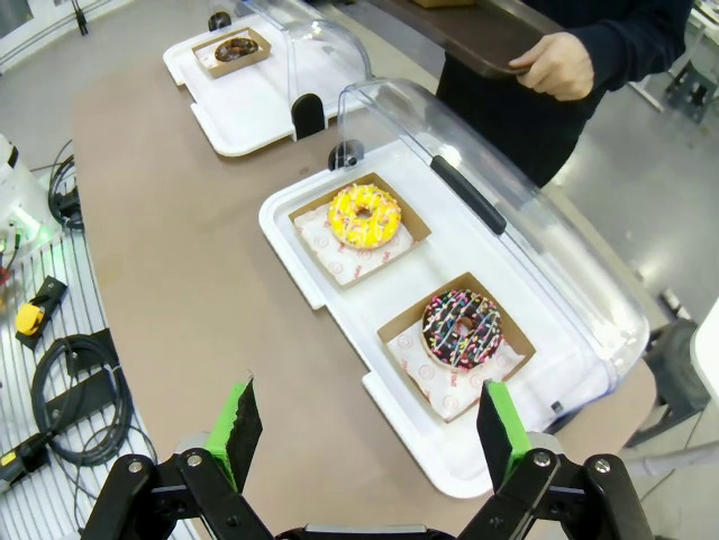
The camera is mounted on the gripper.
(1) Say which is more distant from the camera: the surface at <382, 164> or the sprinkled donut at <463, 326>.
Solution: surface at <382, 164>
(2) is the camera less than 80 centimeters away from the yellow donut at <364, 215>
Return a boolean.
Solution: true
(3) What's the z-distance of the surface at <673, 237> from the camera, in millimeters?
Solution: 1720
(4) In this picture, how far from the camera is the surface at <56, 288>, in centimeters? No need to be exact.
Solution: 64
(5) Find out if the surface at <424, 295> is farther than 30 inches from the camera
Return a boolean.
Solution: false
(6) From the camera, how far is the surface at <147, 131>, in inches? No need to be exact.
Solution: 26
